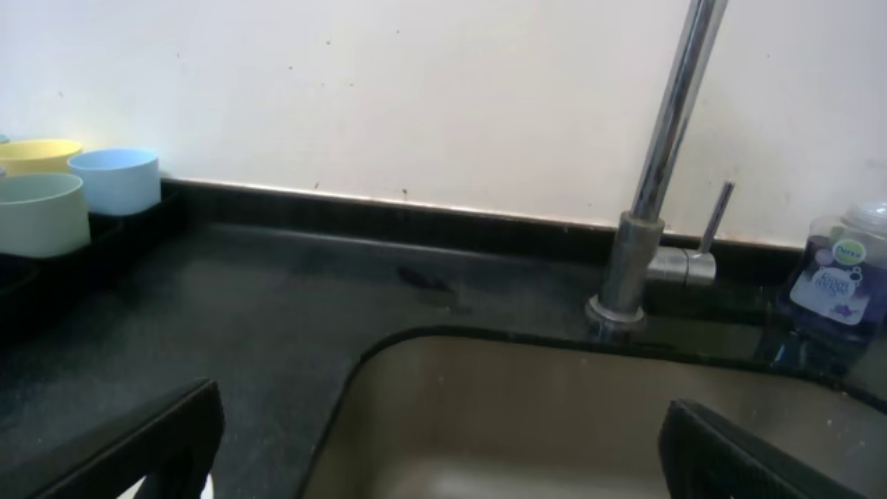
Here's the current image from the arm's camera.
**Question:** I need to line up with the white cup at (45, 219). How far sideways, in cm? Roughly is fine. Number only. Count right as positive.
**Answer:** -33

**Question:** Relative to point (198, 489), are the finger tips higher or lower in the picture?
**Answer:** higher

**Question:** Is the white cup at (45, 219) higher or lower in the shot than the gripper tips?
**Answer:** higher

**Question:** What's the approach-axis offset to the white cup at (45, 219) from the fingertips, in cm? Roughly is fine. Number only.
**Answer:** 22

